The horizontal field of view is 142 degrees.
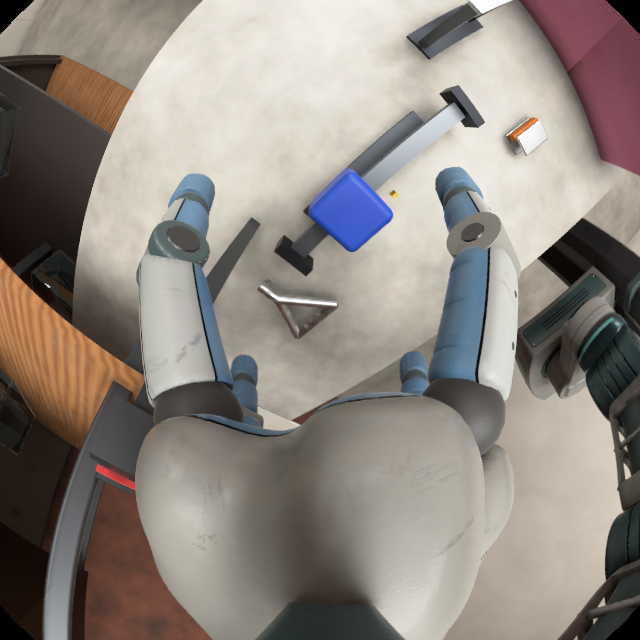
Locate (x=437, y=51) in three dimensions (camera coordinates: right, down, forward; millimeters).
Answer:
(137, -313, 160)

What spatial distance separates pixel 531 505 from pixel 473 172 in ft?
5.959

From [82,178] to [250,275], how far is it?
0.649 meters

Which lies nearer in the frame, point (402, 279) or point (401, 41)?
point (401, 41)

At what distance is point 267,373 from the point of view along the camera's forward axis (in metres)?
0.522

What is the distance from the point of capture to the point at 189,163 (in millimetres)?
262

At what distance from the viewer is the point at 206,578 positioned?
2.7cm

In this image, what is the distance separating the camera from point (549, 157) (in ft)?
0.729

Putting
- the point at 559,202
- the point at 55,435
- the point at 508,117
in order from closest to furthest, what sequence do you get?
1. the point at 508,117
2. the point at 559,202
3. the point at 55,435

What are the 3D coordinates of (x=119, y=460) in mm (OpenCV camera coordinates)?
(-82, 57, 72)

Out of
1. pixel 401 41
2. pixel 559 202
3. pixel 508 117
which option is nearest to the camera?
pixel 401 41

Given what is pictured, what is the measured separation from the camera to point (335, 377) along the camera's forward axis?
527 millimetres

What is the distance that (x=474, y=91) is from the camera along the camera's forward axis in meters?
0.190

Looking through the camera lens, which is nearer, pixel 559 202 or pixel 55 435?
pixel 559 202

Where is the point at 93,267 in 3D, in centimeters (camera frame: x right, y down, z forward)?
(-43.0, -10.0, 35.0)

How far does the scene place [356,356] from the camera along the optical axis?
485 mm

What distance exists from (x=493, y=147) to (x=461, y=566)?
1.318 ft

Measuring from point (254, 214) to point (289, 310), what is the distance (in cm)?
15.4

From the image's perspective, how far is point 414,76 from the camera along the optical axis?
0.192 meters

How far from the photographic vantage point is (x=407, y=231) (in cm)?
32.7

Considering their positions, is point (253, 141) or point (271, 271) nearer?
point (253, 141)

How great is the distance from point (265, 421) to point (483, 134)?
29.81 inches

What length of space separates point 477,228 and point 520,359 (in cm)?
56.8
